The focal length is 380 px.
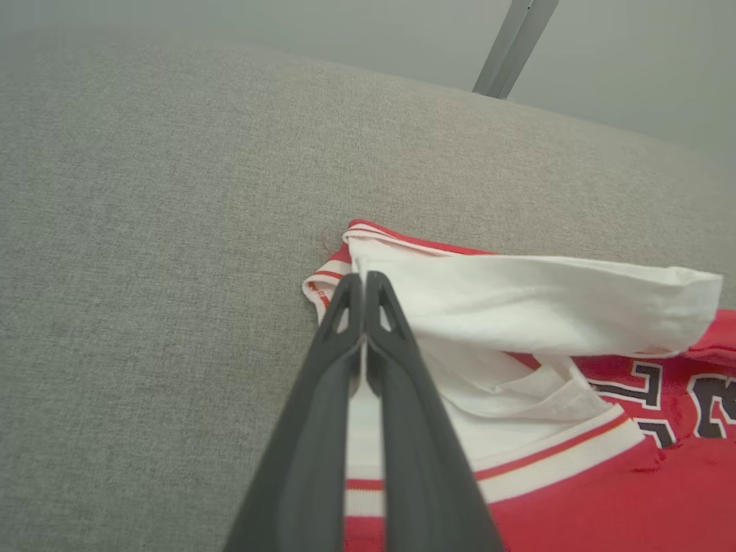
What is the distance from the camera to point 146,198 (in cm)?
21.2

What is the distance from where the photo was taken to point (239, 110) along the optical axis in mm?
277

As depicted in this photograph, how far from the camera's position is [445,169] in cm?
28.6

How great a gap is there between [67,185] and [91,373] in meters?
0.122

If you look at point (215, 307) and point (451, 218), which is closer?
point (215, 307)

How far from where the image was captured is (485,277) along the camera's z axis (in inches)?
6.11

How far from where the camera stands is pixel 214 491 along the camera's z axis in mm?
147

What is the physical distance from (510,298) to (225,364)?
5.07 inches

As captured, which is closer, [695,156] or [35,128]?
[35,128]

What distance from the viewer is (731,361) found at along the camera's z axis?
8.20 inches

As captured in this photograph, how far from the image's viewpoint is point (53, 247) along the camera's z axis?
18.4cm

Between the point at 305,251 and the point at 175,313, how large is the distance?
0.075 meters

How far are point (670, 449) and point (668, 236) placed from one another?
186 millimetres

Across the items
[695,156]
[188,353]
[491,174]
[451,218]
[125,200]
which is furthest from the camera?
[695,156]

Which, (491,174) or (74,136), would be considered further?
(491,174)

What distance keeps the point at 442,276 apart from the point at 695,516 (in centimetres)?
17.1

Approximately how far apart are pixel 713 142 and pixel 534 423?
0.977 m

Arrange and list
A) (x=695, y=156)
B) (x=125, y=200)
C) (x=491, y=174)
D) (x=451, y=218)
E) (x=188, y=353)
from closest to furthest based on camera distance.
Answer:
1. (x=188, y=353)
2. (x=125, y=200)
3. (x=451, y=218)
4. (x=491, y=174)
5. (x=695, y=156)

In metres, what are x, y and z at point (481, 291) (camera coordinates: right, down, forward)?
(0.047, 0.006, 0.154)

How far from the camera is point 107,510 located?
137 millimetres

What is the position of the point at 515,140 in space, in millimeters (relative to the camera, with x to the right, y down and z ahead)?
(137, -125, 342)

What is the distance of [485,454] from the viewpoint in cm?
17.0

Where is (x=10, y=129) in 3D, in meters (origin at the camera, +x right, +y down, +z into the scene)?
(-0.235, -0.096, 0.225)
